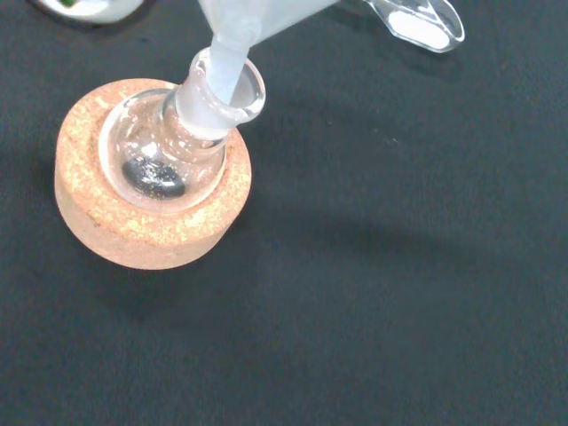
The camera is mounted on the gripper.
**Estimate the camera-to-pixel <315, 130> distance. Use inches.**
11.9 in

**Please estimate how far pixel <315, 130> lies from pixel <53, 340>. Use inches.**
6.7 in

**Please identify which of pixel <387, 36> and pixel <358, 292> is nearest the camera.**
pixel <358, 292>

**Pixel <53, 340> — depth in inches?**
8.1 in

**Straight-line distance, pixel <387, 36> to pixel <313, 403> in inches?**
9.5 in

